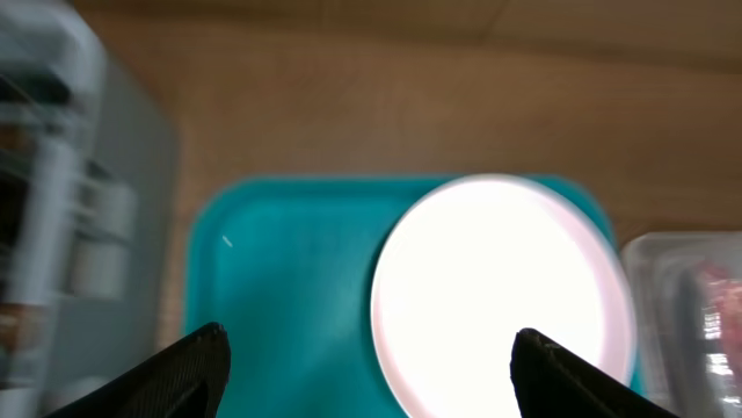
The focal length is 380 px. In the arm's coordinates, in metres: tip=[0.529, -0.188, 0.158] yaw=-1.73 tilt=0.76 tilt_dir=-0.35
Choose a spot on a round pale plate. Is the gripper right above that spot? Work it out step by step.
Round pale plate: pixel (504, 295)
Going straight down, the gripper lands at: (325, 329)
Offset right in the picture ≈ 0.126 m
Offset up in the picture ≈ 0.024 m
Picture right, in the arm's axes = (cos(yaw), sin(yaw)) = (cos(-1.73), sin(-1.73)) = (-0.159, -0.987)
Picture up, in the arm's axes = (-sin(yaw), cos(yaw)) = (0.987, -0.159)
Move = offset right × picture right + offset up × picture up = 0.126 × (-0.159, -0.987) + 0.024 × (0.987, -0.159) = (0.004, -0.128) m
Target = tip + move = (0.529, -0.188) + (0.004, -0.128) = (0.533, -0.316) m
Distance to move = √(0.004² + (-0.128)²) = 0.128 m
Lined up (within 0.02 m)? 0.128 ≥ 0.02, so no
